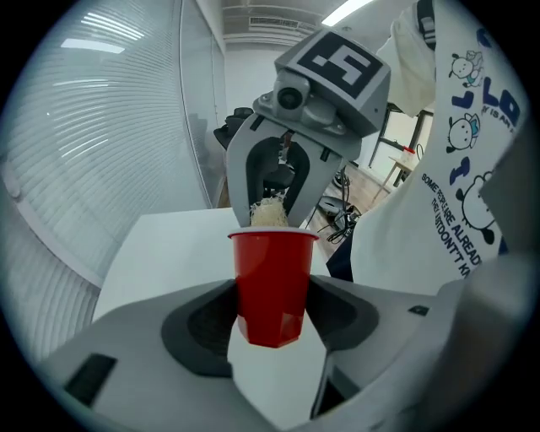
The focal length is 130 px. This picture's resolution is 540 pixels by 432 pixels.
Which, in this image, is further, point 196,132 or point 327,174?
point 196,132

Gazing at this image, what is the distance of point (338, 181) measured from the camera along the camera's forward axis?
2153 millimetres

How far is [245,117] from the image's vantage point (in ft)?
5.064

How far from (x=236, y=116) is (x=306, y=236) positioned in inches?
80.80

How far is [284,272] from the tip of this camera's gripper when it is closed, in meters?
0.047

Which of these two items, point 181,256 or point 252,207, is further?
point 181,256

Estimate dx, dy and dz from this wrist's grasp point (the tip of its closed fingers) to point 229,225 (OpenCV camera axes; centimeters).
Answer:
(-12.0, -1.6, 24.2)

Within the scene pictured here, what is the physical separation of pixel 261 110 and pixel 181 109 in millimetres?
1063

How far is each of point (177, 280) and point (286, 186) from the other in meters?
0.941

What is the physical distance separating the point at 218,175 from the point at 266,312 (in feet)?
6.080

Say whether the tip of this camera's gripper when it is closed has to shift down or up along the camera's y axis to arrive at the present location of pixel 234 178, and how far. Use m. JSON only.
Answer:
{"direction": "up", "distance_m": 0.081}

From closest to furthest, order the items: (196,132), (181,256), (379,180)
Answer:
(181,256), (196,132), (379,180)

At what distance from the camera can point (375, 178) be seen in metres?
2.567

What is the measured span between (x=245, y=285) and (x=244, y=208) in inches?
2.21

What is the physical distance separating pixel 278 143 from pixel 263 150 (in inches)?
0.58

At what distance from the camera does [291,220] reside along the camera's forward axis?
10.0 centimetres

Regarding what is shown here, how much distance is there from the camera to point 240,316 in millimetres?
75

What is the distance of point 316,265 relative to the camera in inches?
10.54

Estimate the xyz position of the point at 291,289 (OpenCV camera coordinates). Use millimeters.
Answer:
(14, 46, 69)

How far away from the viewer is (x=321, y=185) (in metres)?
0.097

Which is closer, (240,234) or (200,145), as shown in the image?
(240,234)

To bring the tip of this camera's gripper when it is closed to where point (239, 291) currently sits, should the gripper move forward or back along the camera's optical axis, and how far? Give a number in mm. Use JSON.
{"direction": "back", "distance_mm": 34}

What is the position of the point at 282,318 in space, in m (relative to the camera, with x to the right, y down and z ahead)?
(0.009, 0.067, 0.066)

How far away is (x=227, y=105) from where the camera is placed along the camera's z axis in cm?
215.7

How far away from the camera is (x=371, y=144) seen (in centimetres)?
264.4

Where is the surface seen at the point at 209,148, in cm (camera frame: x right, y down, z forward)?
(-69.3, -75.3, 132.7)

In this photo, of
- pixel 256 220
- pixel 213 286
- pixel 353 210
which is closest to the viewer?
pixel 213 286
